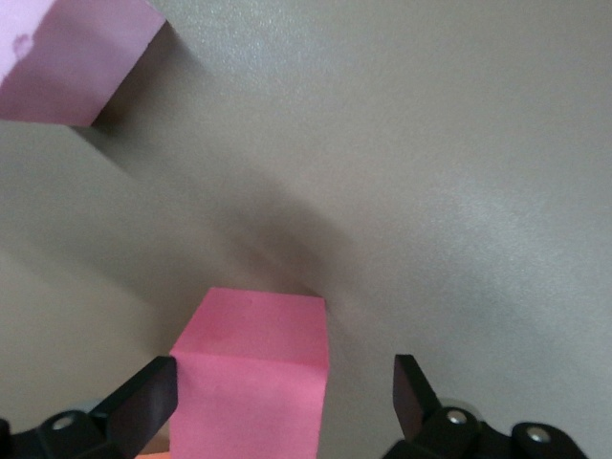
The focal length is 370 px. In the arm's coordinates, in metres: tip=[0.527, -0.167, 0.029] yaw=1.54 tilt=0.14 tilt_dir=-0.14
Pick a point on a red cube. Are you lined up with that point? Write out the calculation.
Red cube: pixel (254, 373)
Spot straight below the gripper: (285, 373)
Offset right in the picture ≈ -0.010 m
Offset up in the picture ≈ 0.017 m
Picture right, in the arm's axes = (cos(yaw), sin(yaw)) = (cos(1.54), sin(1.54)) = (0.031, 1.000)
Picture up, in the arm's axes = (-sin(yaw), cos(yaw)) = (-1.000, 0.031)
Move = offset right × picture right + offset up × picture up = -0.010 × (0.031, 1.000) + 0.017 × (-1.000, 0.031) = (-0.017, -0.009) m
New position = tip + move = (0.527, -0.167) + (-0.017, -0.009) = (0.510, -0.176) m
Distance to move = √((-0.017)² + (-0.009)²) = 0.019 m
Lined up (within 0.02 m)? 0.019 < 0.02, so yes
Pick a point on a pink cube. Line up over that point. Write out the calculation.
Pink cube: pixel (68, 57)
Spot straight below the gripper: (285, 373)
Offset right in the picture ≈ -0.073 m
Offset up in the picture ≈ 0.131 m
Picture right, in the arm's axes = (cos(yaw), sin(yaw)) = (cos(1.54), sin(1.54)) = (0.031, 1.000)
Picture up, in the arm's axes = (-sin(yaw), cos(yaw)) = (-1.000, 0.031)
Move = offset right × picture right + offset up × picture up = -0.073 × (0.031, 1.000) + 0.131 × (-1.000, 0.031) = (-0.133, -0.069) m
New position = tip + move = (0.527, -0.167) + (-0.133, -0.069) = (0.394, -0.236) m
Distance to move = √((-0.133)² + (-0.069)²) = 0.150 m
Lined up to begin with (within 0.02 m)? 0.150 ≥ 0.02, so no
